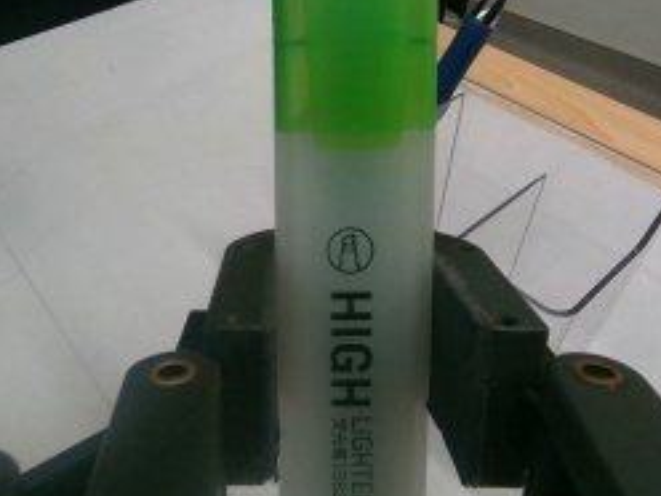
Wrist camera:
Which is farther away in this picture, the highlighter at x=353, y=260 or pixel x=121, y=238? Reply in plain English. Pixel x=121, y=238 is further away.
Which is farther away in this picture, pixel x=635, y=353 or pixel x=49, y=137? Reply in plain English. Pixel x=49, y=137 is further away.
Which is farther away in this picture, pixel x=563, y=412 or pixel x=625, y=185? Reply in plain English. Pixel x=625, y=185 is further away.
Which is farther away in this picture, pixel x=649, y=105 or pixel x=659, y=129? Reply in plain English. Pixel x=649, y=105 is further away.
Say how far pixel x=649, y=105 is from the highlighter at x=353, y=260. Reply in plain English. About 168.7 centimetres apart.
